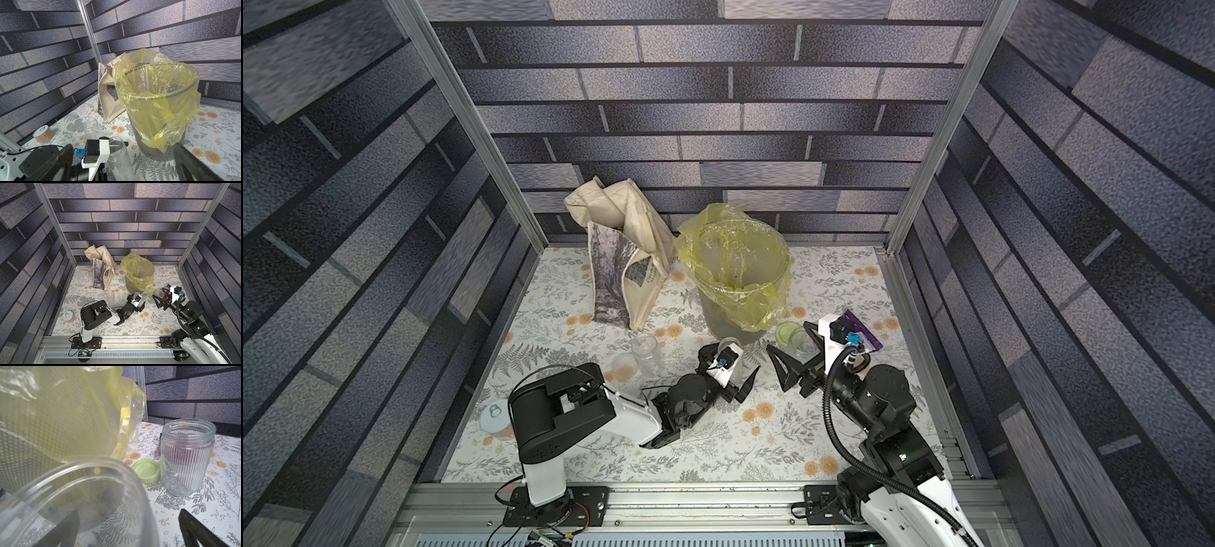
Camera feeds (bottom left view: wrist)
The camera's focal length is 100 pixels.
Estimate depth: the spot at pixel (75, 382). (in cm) Approximately 8.5 cm.
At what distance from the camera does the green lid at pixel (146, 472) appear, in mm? I'd say 276 mm.
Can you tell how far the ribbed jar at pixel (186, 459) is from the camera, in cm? 15.2 cm, roughly.
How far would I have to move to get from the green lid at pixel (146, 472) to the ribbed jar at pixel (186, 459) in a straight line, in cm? About 13.3 cm.
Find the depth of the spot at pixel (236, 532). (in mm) The depth is 145 mm.
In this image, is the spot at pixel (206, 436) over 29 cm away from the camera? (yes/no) No.
